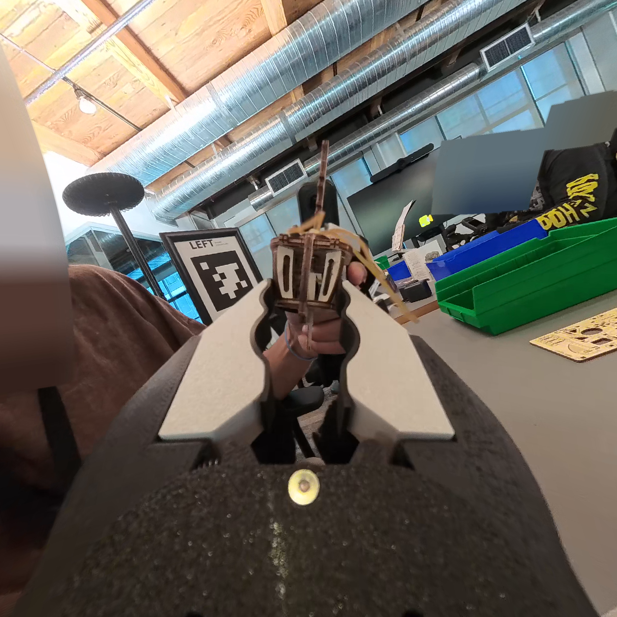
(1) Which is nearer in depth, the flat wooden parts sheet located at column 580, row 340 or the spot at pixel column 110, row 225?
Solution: The flat wooden parts sheet located at column 580, row 340
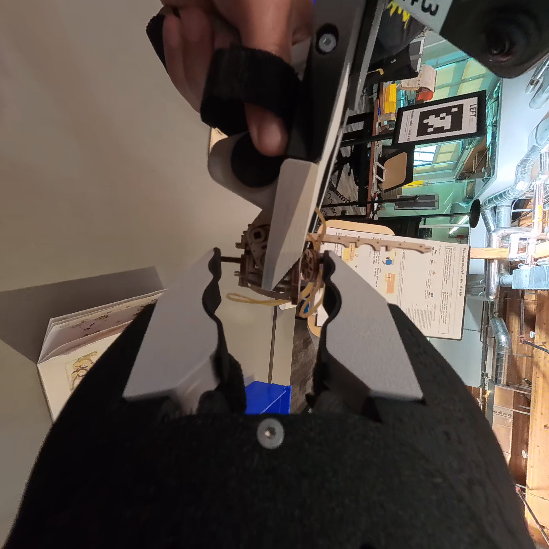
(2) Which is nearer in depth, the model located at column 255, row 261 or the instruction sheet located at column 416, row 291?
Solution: The model
